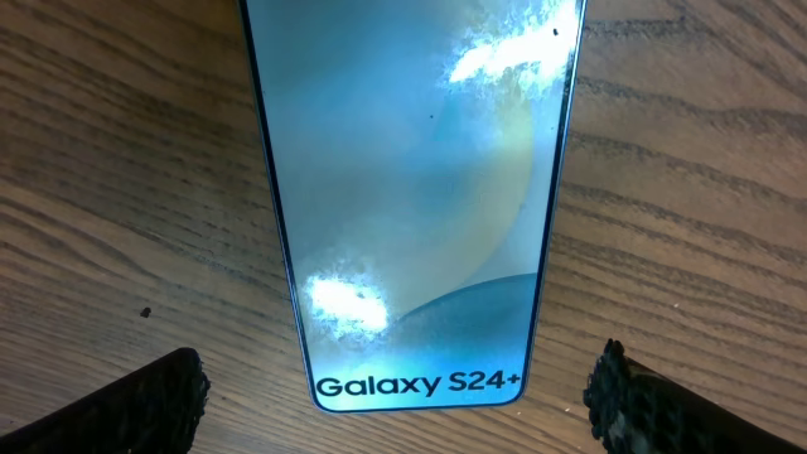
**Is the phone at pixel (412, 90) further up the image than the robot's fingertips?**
yes

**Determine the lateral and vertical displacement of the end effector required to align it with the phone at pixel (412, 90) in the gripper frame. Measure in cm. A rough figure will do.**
0 right, 6 up

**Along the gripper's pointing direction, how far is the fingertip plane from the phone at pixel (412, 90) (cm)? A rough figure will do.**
3

